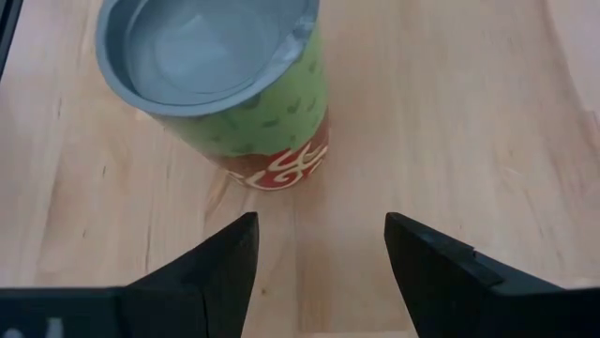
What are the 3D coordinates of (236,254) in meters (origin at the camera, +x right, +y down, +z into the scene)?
(-0.016, 0.021, 0.077)

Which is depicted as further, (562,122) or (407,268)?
(562,122)

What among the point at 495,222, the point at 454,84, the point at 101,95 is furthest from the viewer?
the point at 101,95

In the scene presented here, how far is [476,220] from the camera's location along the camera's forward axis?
134mm

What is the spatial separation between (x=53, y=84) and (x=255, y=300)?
18.6 centimetres

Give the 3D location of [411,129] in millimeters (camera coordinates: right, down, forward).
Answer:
(56, -21, 151)

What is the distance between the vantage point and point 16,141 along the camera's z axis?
18.3 cm

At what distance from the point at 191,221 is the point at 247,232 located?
0.253 feet

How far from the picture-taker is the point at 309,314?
13.3 cm

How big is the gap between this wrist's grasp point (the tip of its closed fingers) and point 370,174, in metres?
0.05

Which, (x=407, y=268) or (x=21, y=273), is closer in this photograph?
(x=407, y=268)

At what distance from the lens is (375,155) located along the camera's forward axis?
0.15 meters

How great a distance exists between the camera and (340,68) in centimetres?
16.6

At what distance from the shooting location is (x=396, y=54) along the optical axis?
0.16 metres

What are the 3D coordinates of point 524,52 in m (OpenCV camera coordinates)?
(0.116, -0.061, 0.154)

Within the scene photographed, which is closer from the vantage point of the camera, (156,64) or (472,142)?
(156,64)

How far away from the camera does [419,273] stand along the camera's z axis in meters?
0.08

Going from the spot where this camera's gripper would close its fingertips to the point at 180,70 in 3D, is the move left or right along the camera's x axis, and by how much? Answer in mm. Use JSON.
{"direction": "left", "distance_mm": 43}

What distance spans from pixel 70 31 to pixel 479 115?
259 millimetres

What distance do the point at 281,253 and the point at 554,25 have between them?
0.18m

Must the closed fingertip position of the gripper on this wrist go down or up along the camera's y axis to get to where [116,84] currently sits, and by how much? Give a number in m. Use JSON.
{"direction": "up", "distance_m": 0.040}

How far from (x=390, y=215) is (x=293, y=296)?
0.204ft

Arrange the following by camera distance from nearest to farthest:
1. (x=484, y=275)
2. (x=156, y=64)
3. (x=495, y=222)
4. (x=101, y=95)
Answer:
1. (x=484, y=275)
2. (x=156, y=64)
3. (x=495, y=222)
4. (x=101, y=95)

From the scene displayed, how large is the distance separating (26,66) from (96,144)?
87 millimetres

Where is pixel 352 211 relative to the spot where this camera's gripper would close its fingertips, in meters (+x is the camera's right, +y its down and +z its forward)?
(0.015, 0.001, 0.034)

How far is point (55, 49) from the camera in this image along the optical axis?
20.1 centimetres

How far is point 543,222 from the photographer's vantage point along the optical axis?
130 mm
